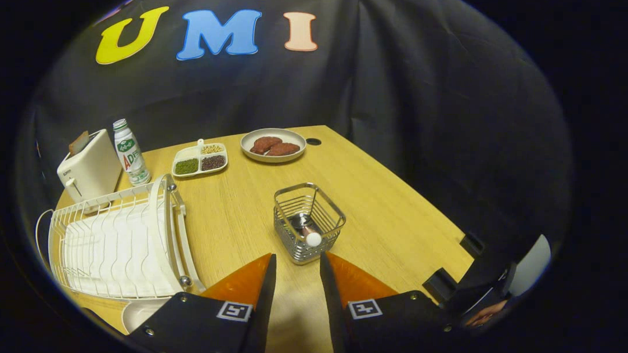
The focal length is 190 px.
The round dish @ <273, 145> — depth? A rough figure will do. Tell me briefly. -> Depth: 0.55 m.
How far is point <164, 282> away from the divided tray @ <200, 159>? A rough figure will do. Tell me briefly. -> The distance is about 0.37 m.
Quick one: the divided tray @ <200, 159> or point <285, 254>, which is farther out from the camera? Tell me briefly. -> Farther: the divided tray @ <200, 159>
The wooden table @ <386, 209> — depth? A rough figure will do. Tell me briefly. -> I'd estimate 0.39 m.
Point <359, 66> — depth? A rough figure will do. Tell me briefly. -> 0.85 m.
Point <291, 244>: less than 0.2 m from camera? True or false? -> False
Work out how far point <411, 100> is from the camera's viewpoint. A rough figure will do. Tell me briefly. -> Somewhere near 0.74 m.
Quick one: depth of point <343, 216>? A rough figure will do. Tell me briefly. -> Its depth is about 0.24 m.
